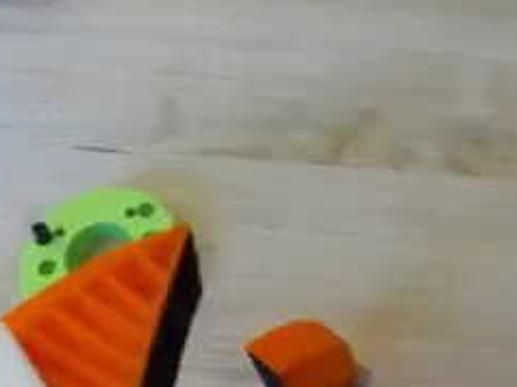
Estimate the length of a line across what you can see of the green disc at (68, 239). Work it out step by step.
Physical span ≈ 7.9 cm
Endpoints: (20, 263), (153, 197)
Span in the image = sqrt((153 - 20)^2 + (263 - 197)^2) = 148 px
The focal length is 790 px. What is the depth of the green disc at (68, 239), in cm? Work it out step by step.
Depth = focal length * physical span / span in the image = 790 * 7.9 / 148 = 42.2 cm
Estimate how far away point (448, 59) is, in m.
0.515
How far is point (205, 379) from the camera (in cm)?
41.2
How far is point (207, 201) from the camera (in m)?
0.470
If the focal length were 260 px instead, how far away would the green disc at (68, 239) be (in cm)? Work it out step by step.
Depth = focal length * physical span / span in the image = 260 * 7.9 / 148 = 13.9 cm
